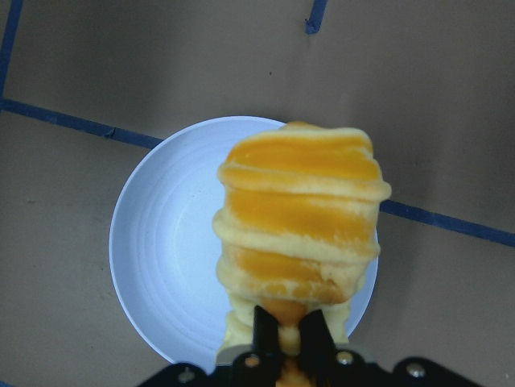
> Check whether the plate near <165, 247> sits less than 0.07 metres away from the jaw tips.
no
